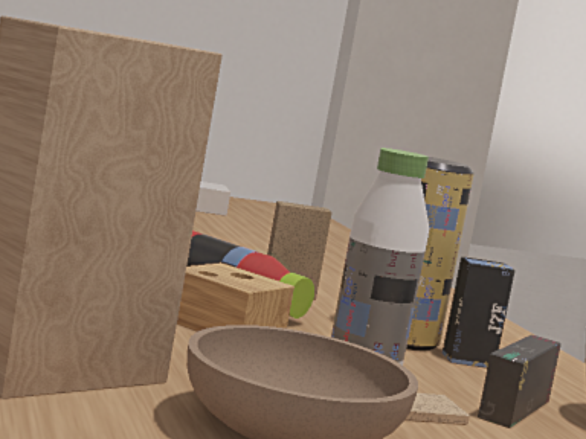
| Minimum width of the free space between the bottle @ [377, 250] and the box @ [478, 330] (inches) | 2.7 |
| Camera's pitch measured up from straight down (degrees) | 82 |
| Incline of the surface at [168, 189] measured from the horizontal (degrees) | 90 |
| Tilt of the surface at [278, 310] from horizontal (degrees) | 90 |
